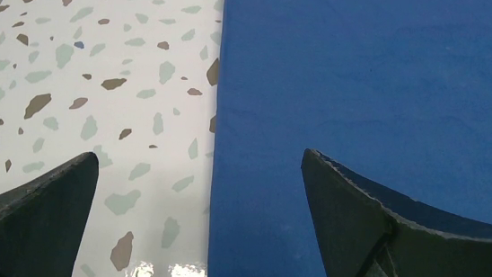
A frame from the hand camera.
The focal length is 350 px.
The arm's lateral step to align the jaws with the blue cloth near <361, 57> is 11.6 centimeters right.
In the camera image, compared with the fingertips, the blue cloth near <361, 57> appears higher.
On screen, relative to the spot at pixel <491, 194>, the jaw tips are higher.
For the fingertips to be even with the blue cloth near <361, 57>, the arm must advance 11.9 centimeters.
